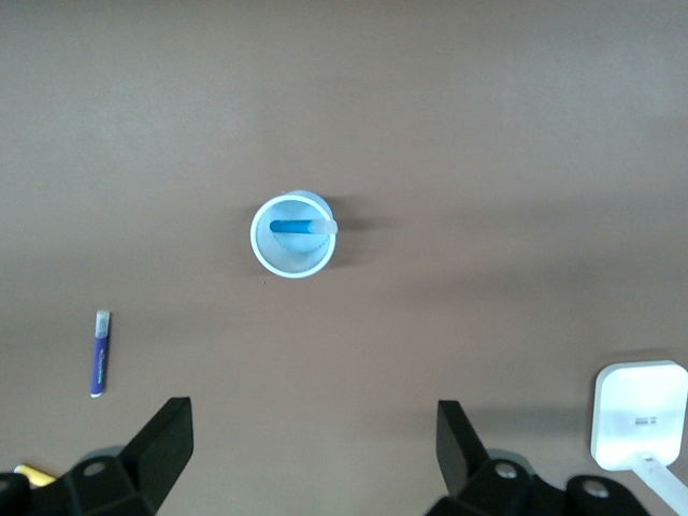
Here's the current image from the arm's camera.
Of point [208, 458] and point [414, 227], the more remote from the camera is point [208, 458].
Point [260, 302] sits 56.3 centimeters from the camera.
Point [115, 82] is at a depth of 49.5 centimeters.
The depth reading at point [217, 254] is 54.7 centimeters.
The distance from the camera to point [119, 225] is 53.9 centimeters.
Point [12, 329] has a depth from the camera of 57.9 centimeters.
